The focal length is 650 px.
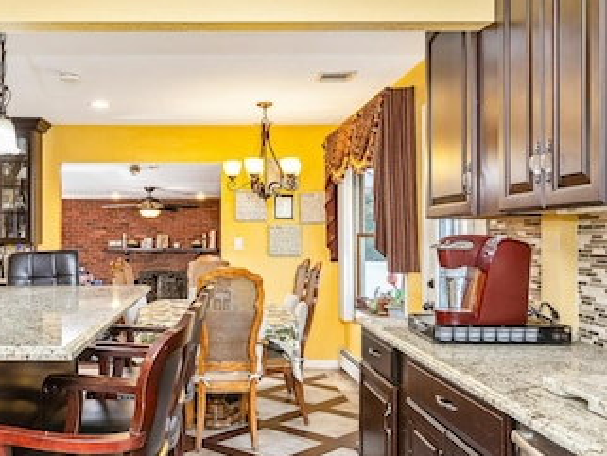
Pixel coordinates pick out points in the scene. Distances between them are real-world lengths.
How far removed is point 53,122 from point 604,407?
5.49 meters

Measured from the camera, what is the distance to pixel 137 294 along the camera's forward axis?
3.02 metres

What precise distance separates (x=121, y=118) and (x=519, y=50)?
13.9 ft

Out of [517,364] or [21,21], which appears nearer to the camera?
[517,364]

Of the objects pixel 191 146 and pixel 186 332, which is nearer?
pixel 186 332

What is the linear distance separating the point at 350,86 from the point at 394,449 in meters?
2.96

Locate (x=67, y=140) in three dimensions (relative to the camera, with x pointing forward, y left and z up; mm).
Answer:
(5935, 2253, 830)

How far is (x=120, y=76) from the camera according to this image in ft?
14.1

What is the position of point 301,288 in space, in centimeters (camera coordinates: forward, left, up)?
(511, 3, -48)

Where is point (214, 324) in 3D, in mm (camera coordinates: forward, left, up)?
(3683, 519, -558)

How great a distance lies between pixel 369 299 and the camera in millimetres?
5507

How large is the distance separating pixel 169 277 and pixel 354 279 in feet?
17.9

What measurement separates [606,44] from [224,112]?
4.14 metres

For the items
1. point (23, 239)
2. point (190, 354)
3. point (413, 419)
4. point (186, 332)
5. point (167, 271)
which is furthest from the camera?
point (167, 271)

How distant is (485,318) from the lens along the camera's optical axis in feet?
7.43

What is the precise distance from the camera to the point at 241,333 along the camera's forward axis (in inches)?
147

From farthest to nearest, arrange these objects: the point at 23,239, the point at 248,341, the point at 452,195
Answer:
the point at 23,239 → the point at 248,341 → the point at 452,195

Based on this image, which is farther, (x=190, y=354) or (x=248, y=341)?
(x=248, y=341)

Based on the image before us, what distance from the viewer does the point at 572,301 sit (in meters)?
2.41

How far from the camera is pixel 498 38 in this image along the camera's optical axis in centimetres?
235

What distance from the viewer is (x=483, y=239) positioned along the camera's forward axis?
240cm

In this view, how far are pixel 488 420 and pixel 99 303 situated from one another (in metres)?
1.56

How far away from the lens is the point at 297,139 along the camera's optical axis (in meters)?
6.26
